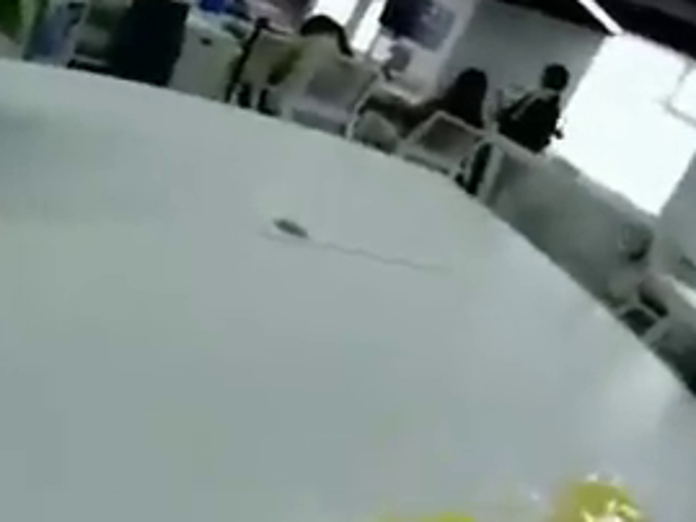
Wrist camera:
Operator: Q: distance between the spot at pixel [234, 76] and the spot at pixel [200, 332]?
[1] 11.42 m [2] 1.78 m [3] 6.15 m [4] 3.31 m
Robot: 4
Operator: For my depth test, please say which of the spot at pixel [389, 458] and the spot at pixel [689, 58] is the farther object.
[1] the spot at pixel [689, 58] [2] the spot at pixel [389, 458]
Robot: 1
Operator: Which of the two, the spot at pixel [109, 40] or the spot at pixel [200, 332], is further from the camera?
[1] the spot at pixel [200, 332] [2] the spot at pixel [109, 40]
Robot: 2
